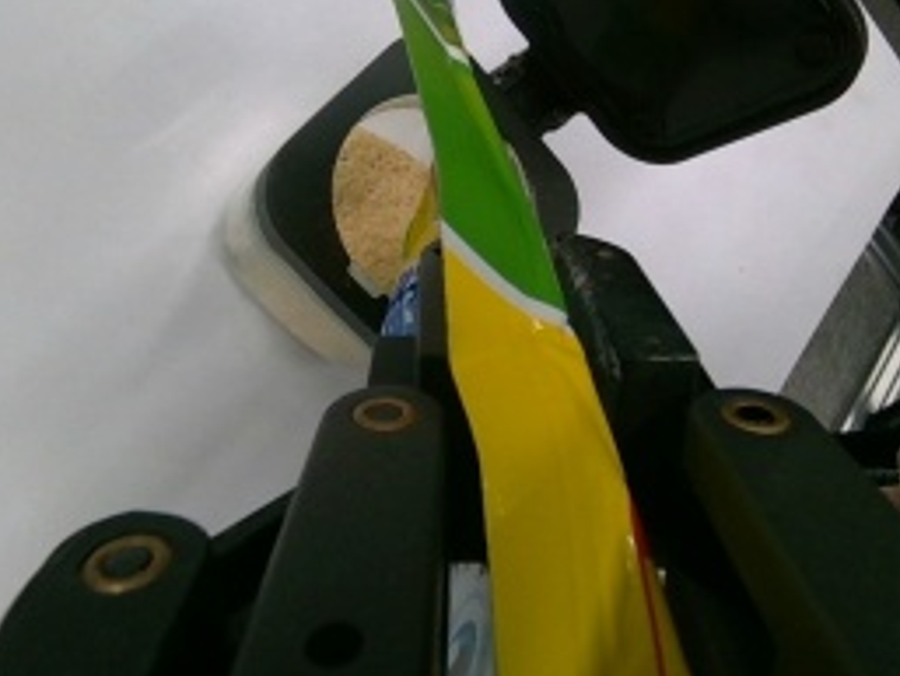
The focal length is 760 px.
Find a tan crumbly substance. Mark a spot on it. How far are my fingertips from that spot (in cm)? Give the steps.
Where the fingertips would meet: pixel (512, 301), depth ≈ 11.2 cm
Tan crumbly substance: pixel (379, 176), depth ≈ 19.5 cm
Ahead = object depth − fingertip depth = 19.5 − 11.2 = 8.3 cm
Right of the fingertips ≈ -2.6 cm
Down from the fingertips ≈ -3.0 cm
Total distance = √(ahead² + right² + down²) = √(8.3² + (-2.6)² + (-3.0)²) = 9.2 cm
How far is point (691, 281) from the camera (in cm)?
34.1
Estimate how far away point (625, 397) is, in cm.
8.3
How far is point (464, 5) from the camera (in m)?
0.299
